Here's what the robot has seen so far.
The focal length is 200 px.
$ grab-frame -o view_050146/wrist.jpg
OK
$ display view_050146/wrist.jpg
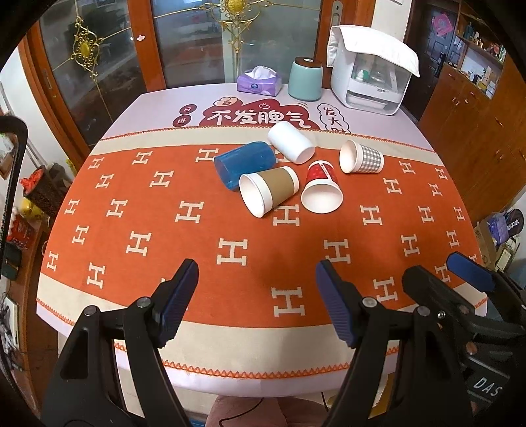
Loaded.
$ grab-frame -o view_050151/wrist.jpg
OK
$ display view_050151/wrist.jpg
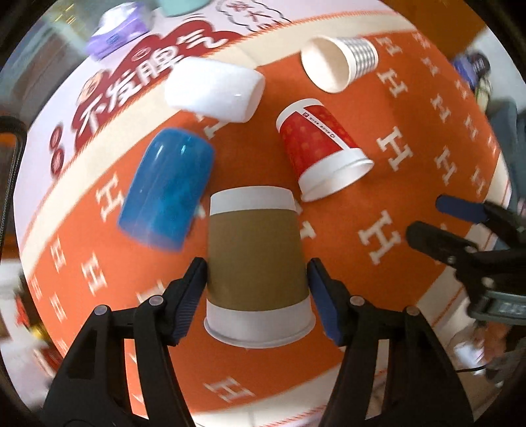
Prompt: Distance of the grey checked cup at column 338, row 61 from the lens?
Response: 6.6 in

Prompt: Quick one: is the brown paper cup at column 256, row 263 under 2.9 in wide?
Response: Yep

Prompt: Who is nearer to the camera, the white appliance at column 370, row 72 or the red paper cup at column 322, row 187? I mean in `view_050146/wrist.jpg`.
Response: The red paper cup

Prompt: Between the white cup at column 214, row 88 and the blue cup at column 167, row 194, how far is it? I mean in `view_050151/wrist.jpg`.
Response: 4.3 in

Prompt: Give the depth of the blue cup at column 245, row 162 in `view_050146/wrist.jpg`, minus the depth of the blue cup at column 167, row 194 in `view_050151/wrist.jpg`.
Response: 7.8 in

